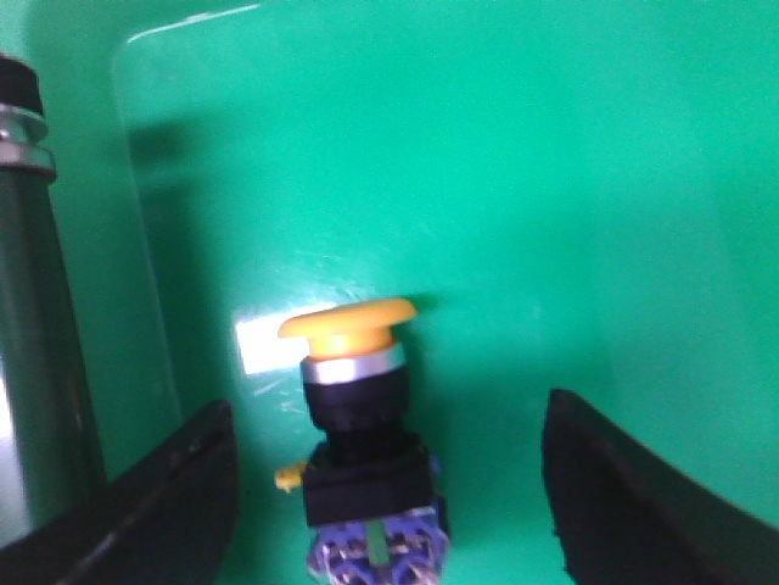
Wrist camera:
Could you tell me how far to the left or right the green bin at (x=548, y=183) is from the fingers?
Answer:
Right 0.047 metres
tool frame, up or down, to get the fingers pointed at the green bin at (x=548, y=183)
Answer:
Up
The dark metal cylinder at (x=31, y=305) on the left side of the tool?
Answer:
Yes
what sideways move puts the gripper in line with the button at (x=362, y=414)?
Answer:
Left 0.009 metres
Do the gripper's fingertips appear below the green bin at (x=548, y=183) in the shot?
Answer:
Yes
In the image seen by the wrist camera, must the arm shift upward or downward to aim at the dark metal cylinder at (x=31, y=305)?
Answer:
Up
